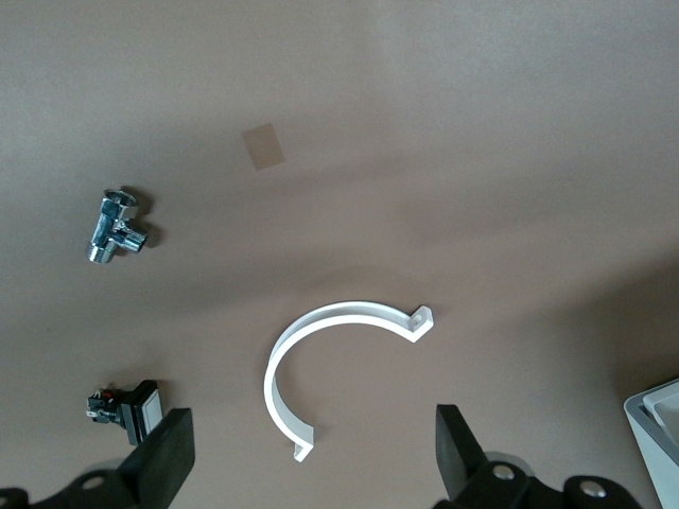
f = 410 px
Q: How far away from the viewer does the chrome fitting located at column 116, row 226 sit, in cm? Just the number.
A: 31.1
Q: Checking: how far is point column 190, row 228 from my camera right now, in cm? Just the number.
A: 33.0
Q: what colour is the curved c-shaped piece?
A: the curved piece is white.
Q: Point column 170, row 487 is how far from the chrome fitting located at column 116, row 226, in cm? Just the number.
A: 23.7
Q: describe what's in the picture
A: a plain beige-grey surface with a shiny metal fitting, a curved white part, a small black part with a pale face and a pale container at the right edge, with black gripper fingers at the bottom.
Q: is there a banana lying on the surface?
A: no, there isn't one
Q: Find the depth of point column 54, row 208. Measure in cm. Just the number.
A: 31.9
